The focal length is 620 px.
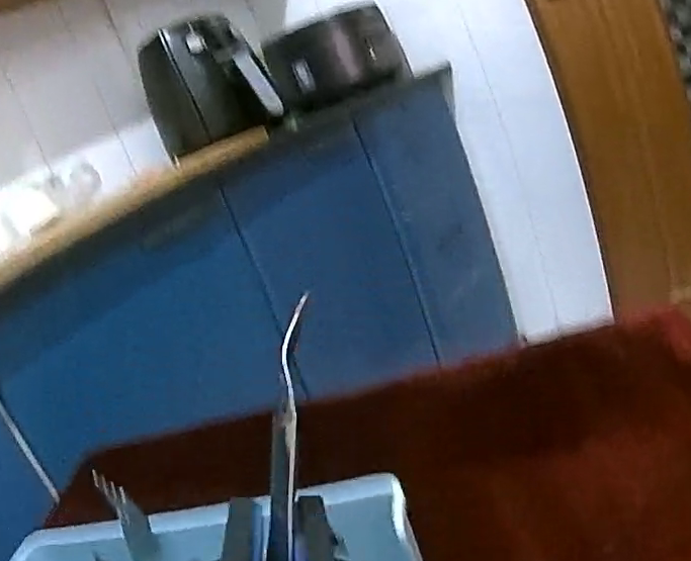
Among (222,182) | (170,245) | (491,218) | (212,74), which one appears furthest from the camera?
(491,218)

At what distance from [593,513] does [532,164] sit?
1.29m

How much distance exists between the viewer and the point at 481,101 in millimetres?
1481

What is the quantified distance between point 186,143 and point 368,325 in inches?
21.08

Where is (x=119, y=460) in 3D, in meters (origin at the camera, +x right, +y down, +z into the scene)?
(-0.218, 0.173, 0.557)

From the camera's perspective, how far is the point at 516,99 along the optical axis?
56.16 inches

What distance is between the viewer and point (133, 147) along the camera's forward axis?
140.6 cm

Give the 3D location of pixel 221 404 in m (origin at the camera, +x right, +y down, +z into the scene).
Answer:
(-0.195, 0.195, 0.950)

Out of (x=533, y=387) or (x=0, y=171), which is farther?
(x=0, y=171)

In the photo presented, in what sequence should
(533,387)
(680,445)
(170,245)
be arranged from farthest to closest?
(170,245) → (533,387) → (680,445)

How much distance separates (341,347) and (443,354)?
35.3 cm

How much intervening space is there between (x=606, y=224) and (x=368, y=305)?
21.13 inches

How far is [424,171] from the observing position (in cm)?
140.8

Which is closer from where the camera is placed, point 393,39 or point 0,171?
point 0,171

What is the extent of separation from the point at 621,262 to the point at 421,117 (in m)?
0.56

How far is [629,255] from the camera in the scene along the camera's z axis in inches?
48.70

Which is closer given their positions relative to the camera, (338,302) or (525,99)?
(338,302)

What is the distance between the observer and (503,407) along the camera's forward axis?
427 mm

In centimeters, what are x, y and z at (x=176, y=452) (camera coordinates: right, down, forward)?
(-15.1, 15.4, 53.0)

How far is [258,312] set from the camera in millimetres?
1019

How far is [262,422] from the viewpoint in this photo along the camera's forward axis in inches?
20.87

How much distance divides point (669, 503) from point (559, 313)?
55.58 inches

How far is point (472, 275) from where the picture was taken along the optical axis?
154.6 cm
